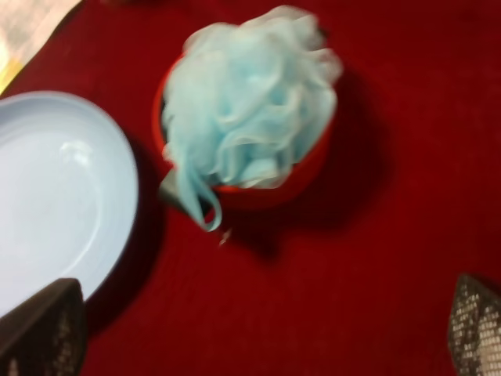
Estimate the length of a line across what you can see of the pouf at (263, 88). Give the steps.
Real span ≈ 14.0 cm
Edges: (168, 157), (320, 48)
Span in the image = √((320 − 168)² + (157 − 48)²) = 187 px
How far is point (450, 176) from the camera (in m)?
0.395
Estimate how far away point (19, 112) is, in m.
0.468
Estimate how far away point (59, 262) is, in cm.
42.9
